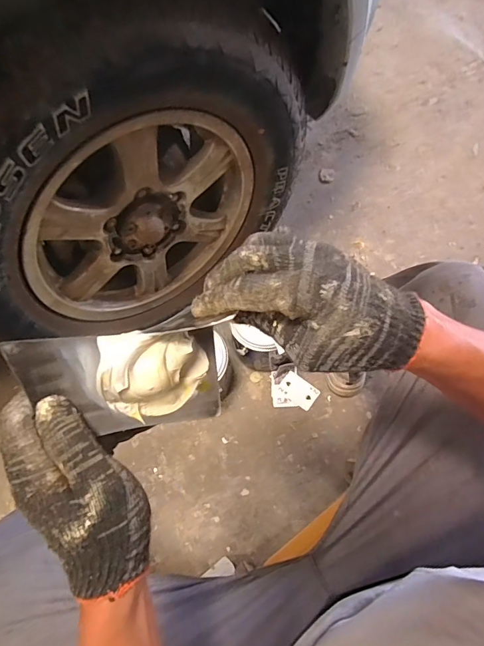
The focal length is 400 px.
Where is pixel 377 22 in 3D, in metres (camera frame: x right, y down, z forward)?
(0.449, -0.996, 1.372)

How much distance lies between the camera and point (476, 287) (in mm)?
461

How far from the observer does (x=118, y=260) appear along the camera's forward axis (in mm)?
735

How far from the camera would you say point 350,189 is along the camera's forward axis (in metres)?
1.16

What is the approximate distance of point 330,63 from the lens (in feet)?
2.28

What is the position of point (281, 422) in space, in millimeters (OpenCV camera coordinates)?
(89, 225, 905)

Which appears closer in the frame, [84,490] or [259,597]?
[84,490]

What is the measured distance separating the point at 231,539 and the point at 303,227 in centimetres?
76.9

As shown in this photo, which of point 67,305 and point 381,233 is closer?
point 67,305

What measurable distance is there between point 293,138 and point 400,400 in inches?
19.40

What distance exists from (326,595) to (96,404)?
12.55 inches

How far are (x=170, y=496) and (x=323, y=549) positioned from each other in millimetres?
489

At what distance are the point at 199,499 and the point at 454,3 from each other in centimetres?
179.4

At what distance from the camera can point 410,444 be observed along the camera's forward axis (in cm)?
44.5

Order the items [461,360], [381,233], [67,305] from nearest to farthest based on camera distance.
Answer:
1. [461,360]
2. [67,305]
3. [381,233]

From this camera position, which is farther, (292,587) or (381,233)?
(381,233)

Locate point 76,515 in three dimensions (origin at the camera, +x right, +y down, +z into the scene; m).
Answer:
(-0.094, 0.109, 0.226)

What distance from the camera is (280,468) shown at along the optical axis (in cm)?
86.3

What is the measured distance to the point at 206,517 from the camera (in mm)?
822

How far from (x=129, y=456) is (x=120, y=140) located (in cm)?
64.3

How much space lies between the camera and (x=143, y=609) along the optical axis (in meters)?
0.26

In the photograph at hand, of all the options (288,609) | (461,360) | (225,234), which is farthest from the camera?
(225,234)

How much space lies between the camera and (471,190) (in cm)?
111.4
